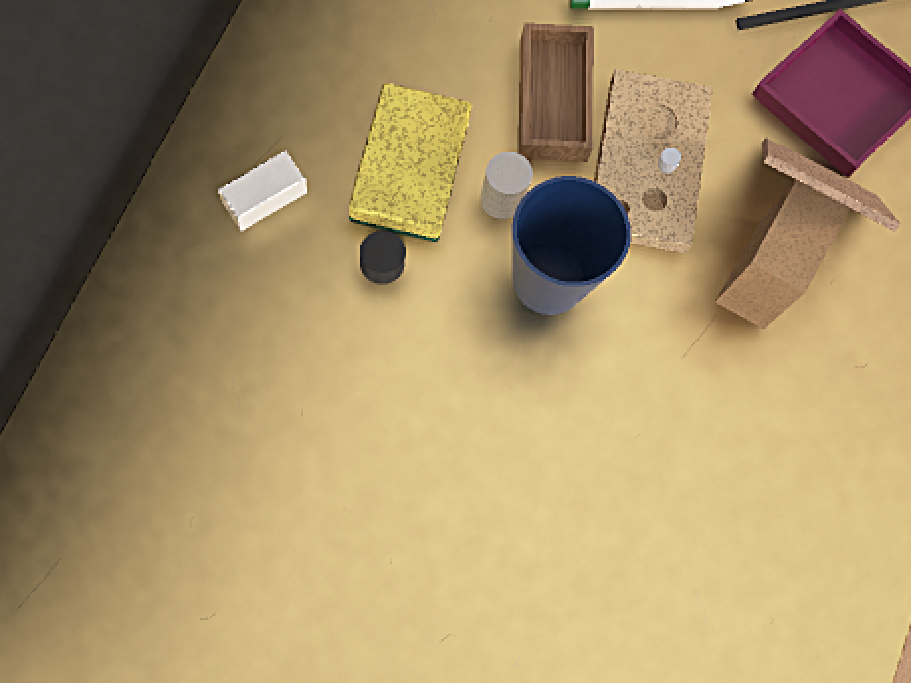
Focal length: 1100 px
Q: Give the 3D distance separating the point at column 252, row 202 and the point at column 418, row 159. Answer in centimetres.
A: approximately 13.2cm
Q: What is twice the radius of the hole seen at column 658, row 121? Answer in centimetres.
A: approximately 3.1cm
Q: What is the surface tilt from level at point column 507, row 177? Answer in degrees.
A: approximately 0 degrees
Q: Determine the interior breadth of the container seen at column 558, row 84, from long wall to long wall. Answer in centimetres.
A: approximately 4.4cm
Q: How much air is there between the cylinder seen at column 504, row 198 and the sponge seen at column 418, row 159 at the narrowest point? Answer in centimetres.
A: approximately 2.3cm
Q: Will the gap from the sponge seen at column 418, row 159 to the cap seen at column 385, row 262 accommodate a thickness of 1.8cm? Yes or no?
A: no
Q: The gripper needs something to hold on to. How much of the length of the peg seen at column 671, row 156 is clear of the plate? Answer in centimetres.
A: approximately 1.3cm
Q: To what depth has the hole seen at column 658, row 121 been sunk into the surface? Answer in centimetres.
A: approximately 0.3cm
